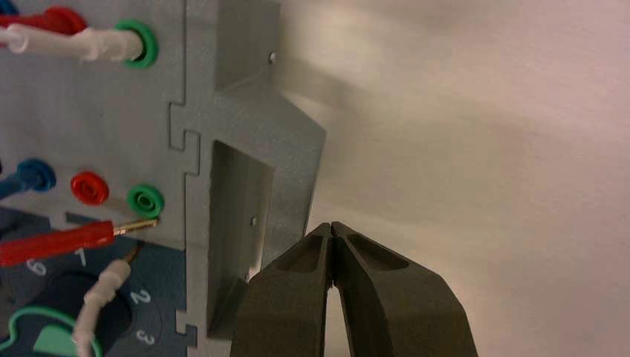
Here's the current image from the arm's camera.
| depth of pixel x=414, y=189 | 8in |
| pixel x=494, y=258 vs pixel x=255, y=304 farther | pixel x=494, y=258 |
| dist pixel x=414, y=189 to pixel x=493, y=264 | 3in |
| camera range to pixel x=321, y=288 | 3in |
